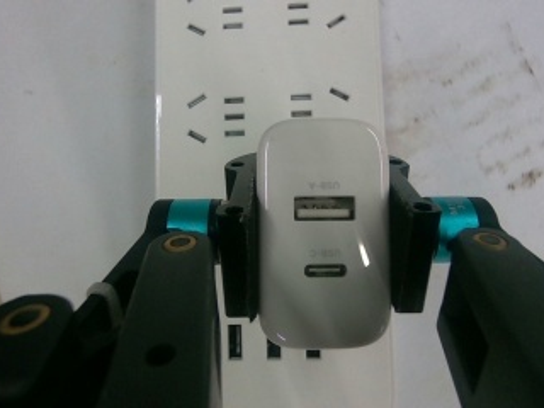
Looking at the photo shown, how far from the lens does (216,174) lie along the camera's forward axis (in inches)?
5.43

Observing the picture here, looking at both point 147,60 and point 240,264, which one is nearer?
point 240,264

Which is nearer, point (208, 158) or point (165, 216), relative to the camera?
point (165, 216)

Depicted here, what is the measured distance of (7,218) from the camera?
0.176 meters

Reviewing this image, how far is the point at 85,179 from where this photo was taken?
6.84 inches

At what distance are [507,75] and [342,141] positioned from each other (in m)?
0.116

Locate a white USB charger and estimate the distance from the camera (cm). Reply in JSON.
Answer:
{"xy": [323, 233], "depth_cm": 9.3}

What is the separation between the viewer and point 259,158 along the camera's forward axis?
9.7 cm

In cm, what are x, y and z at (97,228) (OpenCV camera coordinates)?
(-8.0, 1.1, 17.2)

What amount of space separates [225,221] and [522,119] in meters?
0.148

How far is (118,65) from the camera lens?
0.576 feet

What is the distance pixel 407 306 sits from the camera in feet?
0.295

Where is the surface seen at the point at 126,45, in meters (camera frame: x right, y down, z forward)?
(-0.069, -0.075, 0.176)

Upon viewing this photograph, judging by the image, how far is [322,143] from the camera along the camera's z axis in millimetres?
95

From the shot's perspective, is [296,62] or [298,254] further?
[296,62]

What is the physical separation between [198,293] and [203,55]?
0.353 ft

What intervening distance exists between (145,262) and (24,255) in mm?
138

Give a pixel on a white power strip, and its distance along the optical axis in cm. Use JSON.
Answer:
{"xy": [264, 68], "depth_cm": 13.9}

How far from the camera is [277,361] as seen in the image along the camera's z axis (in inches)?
5.18
